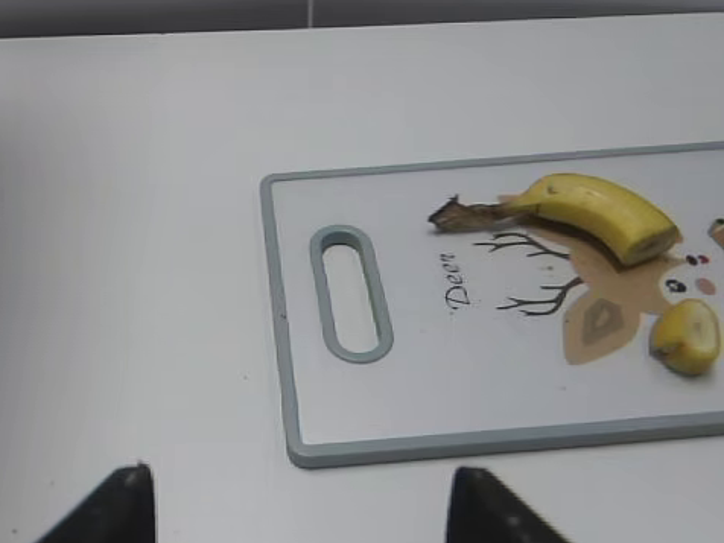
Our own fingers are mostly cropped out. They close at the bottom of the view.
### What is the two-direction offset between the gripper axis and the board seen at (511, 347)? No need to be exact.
Right by 12 centimetres / down by 9 centimetres

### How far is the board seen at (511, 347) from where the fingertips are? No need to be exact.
Around 32 centimetres

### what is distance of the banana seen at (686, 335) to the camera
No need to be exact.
Around 40 centimetres

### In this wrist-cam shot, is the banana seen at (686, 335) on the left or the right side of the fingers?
Right

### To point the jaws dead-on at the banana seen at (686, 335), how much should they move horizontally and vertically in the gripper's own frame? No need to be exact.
Right by 21 centimetres / down by 7 centimetres

